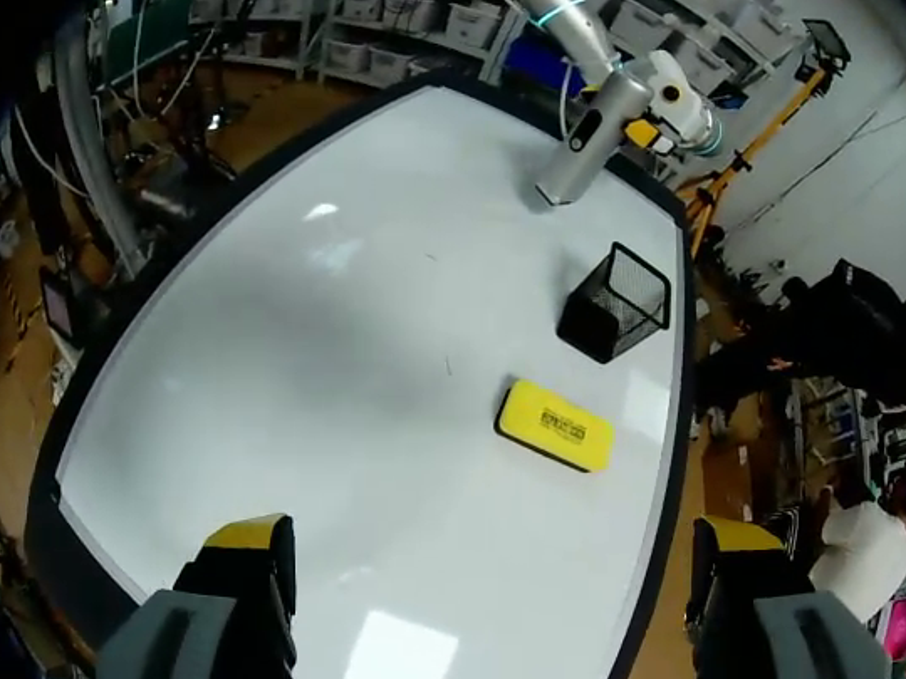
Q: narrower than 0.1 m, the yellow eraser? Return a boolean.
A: True
